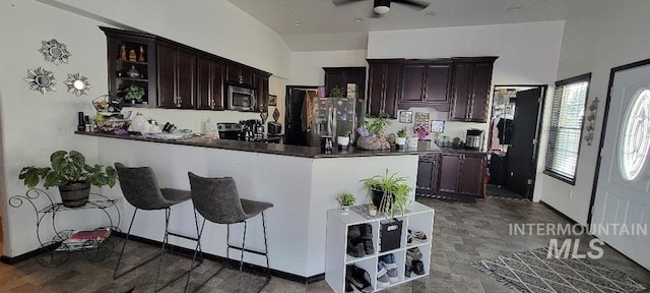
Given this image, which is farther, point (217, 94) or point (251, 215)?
point (217, 94)

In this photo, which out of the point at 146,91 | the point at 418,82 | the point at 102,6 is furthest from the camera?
the point at 418,82

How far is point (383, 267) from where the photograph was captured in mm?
2385

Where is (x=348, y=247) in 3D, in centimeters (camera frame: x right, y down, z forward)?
(19, 80, 225)

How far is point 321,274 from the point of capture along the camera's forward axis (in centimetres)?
246

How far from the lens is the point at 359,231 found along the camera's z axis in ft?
7.62

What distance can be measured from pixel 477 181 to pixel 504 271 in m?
2.43

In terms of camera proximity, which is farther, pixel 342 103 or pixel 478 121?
pixel 478 121

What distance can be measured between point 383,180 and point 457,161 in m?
2.99

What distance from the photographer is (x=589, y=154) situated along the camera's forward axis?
3793 mm

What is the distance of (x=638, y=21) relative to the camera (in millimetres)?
3141

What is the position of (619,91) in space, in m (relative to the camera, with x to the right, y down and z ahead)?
(3.45, -0.65, 3.35)

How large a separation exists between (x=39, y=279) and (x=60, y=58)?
1946 millimetres

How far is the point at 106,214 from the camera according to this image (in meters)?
3.10

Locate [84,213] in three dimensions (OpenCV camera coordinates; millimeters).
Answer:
(-2526, 700, 3002)

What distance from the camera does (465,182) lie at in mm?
4895

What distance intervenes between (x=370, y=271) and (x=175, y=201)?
5.55 ft

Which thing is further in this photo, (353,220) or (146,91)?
(146,91)

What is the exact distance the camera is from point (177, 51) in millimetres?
3631

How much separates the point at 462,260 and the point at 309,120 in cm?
427

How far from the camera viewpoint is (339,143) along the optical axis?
2.64 meters

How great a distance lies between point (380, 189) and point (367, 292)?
810 millimetres

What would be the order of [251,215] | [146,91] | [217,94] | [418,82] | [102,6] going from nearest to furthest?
1. [251,215]
2. [102,6]
3. [146,91]
4. [217,94]
5. [418,82]
